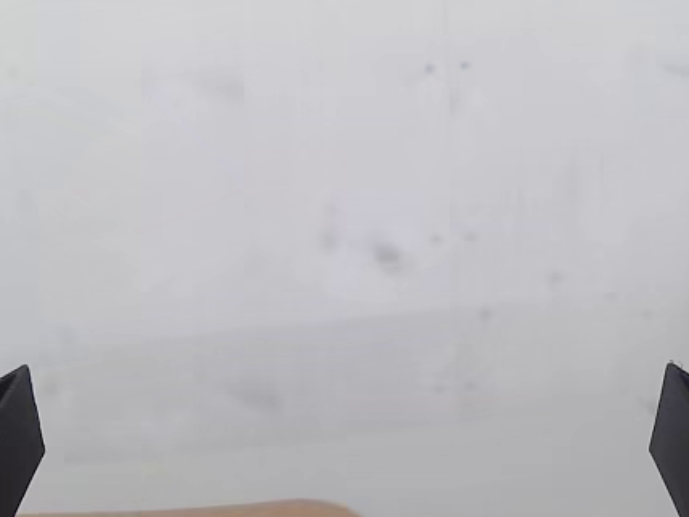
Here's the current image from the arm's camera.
Looking through the camera, the spot at (363,241) is about seven hundred fifty-seven millimetres away.
For the spot at (619,416) versus the spot at (198,45), the deeper object is the spot at (198,45).
Of the two, the spot at (521,350) and the spot at (590,503), the one nearest the camera is the spot at (590,503).
